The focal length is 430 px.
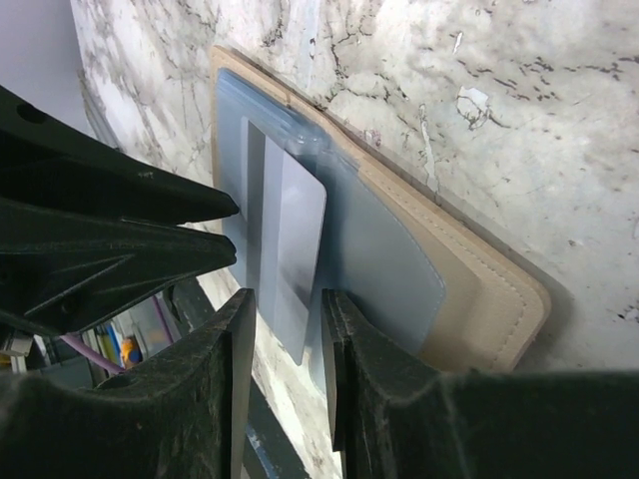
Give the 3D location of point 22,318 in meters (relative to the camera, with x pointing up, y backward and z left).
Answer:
(-0.029, -0.155, 0.110)

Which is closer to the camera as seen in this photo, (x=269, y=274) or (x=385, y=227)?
(x=385, y=227)

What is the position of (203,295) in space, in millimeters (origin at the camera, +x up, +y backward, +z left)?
(-44, -332, 90)

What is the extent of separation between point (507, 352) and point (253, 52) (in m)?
0.135

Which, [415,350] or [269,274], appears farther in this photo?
[269,274]

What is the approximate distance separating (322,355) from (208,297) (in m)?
0.176

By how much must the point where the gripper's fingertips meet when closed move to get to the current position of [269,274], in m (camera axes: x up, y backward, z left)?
(0.005, -0.023, 0.010)

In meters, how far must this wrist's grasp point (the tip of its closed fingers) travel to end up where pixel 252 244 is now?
0.037

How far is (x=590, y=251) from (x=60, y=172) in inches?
6.34

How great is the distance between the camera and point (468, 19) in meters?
0.086

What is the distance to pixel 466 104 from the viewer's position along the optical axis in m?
0.092

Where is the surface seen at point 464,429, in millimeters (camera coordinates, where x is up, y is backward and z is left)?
(-14, -32, -11)

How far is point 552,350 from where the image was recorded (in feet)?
0.294

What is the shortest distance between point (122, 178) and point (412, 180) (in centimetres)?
10.7

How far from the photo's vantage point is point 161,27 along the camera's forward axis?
248 mm

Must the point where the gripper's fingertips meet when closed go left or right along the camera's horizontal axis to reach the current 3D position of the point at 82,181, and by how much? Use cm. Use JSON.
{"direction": "left", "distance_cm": 7.7}

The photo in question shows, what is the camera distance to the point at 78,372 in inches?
79.43

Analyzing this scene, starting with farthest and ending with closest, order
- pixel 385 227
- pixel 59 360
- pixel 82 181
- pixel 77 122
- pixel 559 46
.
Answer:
pixel 59 360
pixel 77 122
pixel 82 181
pixel 385 227
pixel 559 46

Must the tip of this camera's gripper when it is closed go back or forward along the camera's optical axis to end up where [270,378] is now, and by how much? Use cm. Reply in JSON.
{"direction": "forward", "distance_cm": 9.7}

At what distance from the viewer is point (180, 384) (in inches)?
2.66

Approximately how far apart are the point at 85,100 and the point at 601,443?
71.1cm

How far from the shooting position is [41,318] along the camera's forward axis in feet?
0.530

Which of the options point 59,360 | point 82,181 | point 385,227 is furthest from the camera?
point 59,360

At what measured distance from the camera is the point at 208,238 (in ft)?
0.531

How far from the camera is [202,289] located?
327 millimetres

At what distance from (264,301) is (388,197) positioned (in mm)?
91

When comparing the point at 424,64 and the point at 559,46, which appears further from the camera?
the point at 424,64
